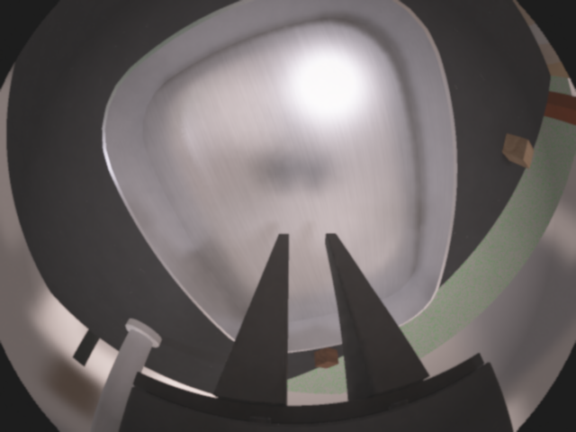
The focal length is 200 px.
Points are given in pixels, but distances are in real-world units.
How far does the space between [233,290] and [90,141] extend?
24.5cm

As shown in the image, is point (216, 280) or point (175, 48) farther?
point (216, 280)

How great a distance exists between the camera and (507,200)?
0.483ft

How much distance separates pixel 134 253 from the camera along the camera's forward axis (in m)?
0.193

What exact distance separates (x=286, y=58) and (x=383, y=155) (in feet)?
0.337

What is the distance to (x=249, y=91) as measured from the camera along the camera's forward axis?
0.116 m

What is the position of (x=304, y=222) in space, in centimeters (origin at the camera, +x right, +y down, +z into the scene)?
(1.4, 0.6, 16.4)

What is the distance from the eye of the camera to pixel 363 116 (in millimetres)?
123

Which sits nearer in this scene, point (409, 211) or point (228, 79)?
point (228, 79)

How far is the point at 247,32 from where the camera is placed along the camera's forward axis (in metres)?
0.089

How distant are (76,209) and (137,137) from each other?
0.658 feet

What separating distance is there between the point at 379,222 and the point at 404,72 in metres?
0.130

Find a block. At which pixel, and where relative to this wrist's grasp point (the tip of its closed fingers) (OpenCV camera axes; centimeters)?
[326, 357], offset (5.2, 22.3, 14.2)

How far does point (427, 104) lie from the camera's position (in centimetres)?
9.5

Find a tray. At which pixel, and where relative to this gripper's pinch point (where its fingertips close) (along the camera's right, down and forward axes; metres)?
[291,156], offset (-0.010, -0.058, 0.018)

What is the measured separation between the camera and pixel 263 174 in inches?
5.71

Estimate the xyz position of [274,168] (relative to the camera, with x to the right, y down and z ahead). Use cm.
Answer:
(-1.0, -3.5, 14.3)

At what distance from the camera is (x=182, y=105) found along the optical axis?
0.390 ft

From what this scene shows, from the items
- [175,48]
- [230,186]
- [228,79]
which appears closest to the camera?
[175,48]
